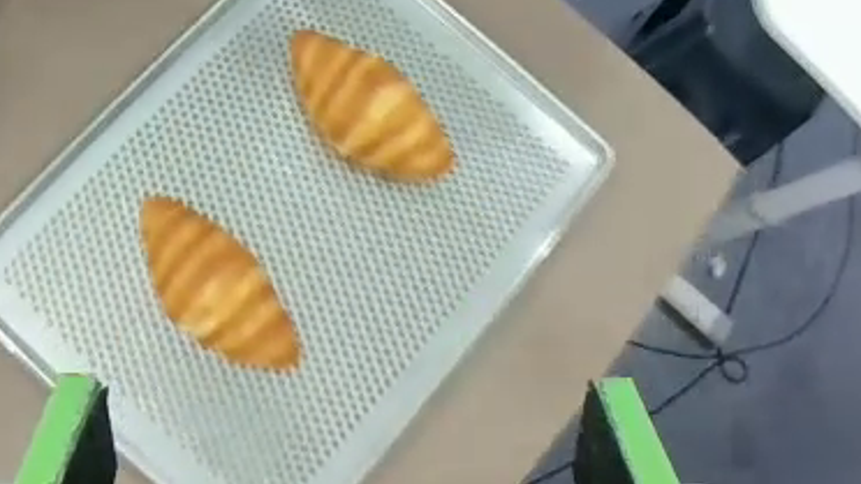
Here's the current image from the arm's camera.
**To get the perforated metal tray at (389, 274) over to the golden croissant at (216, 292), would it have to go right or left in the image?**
Left.

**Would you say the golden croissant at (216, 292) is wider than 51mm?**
Yes.

